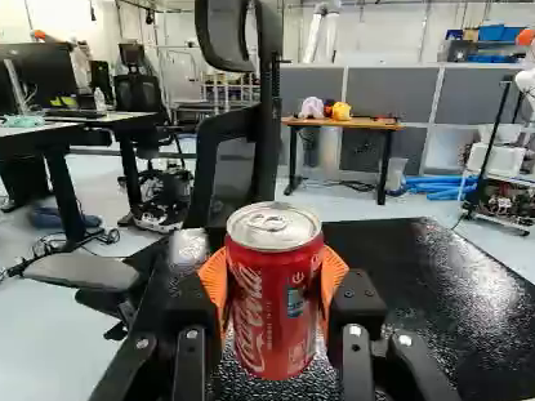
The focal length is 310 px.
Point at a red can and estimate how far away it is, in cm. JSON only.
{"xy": [275, 243], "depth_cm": 16.5}
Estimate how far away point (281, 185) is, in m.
3.40
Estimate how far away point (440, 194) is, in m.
2.98
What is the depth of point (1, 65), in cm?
171.4
